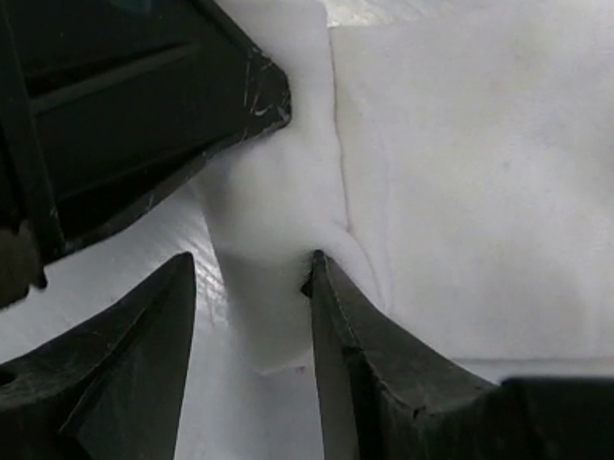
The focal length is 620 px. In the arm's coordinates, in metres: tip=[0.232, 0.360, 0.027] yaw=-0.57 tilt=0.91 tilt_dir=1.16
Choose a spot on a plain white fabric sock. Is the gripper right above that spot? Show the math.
Plain white fabric sock: pixel (529, 175)
Going straight down, the gripper lands at: (258, 269)
Gap right in the picture ≈ 0.068 m
Gap up in the picture ≈ 0.024 m
Picture right, in the arm's axes = (cos(yaw), sin(yaw)) = (cos(-0.57), sin(-0.57)) = (0.842, -0.540)
Picture up, in the arm's axes = (-sin(yaw), cos(yaw)) = (0.540, 0.842)
Move = gap right * picture right + gap up * picture up = 0.068 * (0.842, -0.540) + 0.024 * (0.540, 0.842) = (0.070, -0.017) m
Target = tip + move = (0.232, 0.360) + (0.070, -0.017) = (0.302, 0.343) m
Length of the move = sqrt(0.070^2 + (-0.017)^2) = 0.072 m
Lined up (within 0.02 m)? 0.072 >= 0.02, so no
